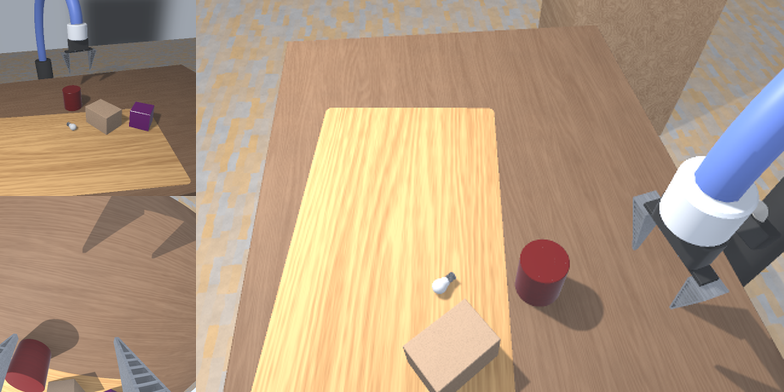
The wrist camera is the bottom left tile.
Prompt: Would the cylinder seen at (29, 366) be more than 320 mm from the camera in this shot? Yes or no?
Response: No.

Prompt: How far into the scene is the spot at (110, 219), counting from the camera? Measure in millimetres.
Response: Around 141 mm.

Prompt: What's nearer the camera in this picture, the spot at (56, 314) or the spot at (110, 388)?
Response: The spot at (56, 314).

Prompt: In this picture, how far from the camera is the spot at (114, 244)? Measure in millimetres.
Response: Around 153 mm.

